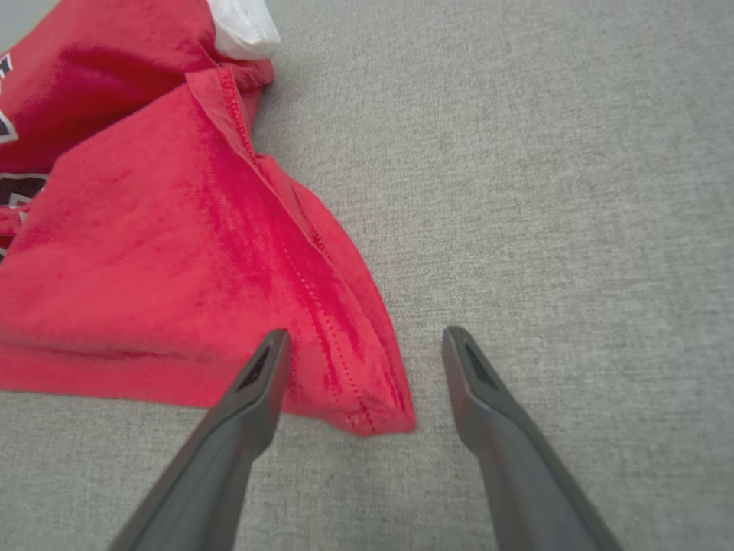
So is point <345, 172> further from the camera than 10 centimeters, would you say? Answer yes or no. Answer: Yes
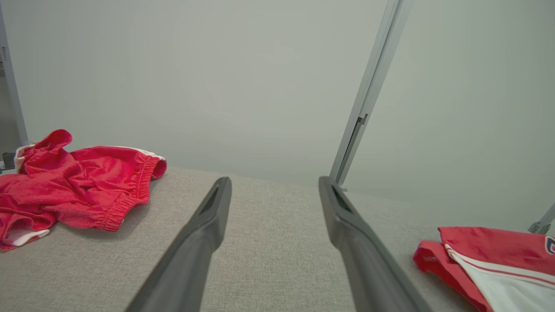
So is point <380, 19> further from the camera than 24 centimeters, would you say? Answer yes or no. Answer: Yes
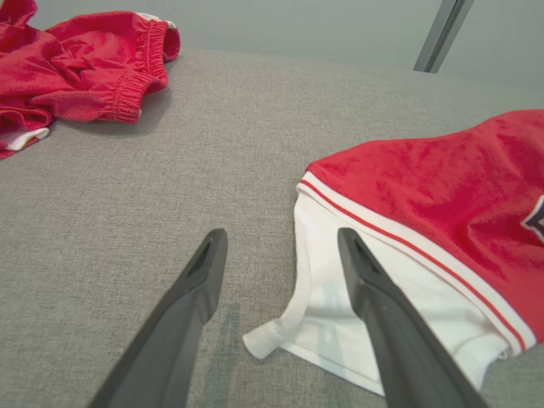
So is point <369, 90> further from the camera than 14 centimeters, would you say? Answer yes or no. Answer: Yes
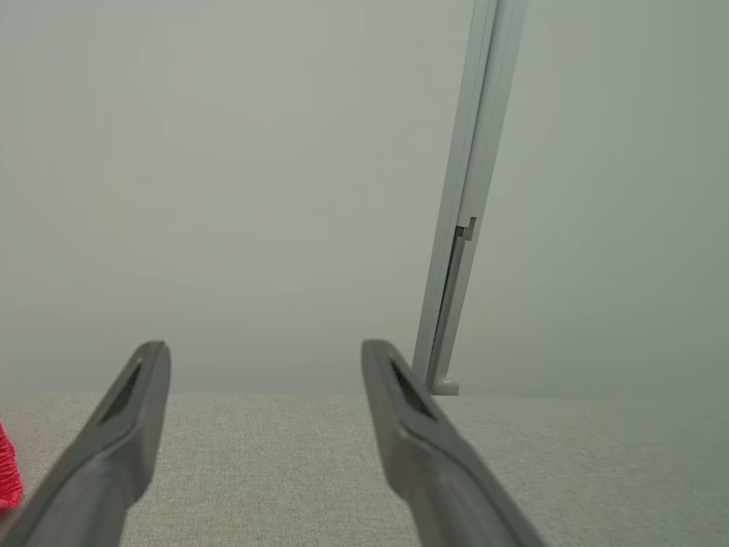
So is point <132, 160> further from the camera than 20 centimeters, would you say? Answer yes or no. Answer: Yes
